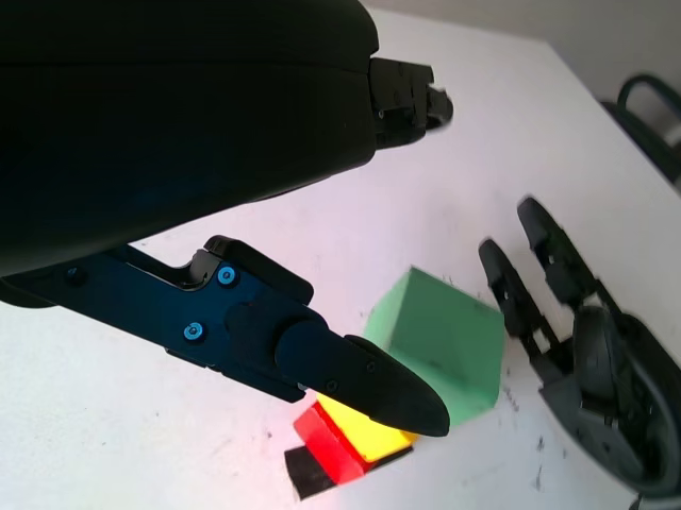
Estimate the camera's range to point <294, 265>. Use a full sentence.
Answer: Point <294, 265> appears at a camera distance of 0.318 metres.
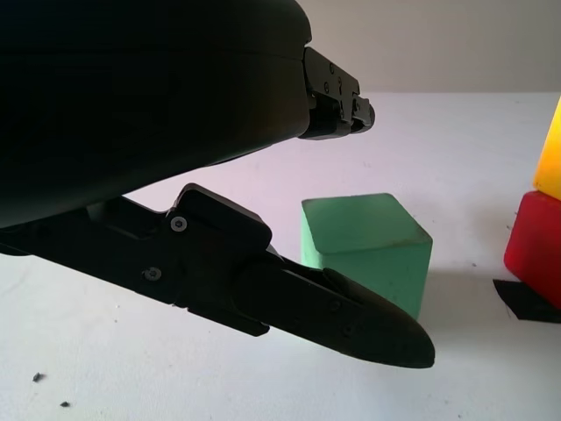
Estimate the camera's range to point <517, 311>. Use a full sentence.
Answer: Point <517, 311> appears at a camera distance of 0.164 metres.
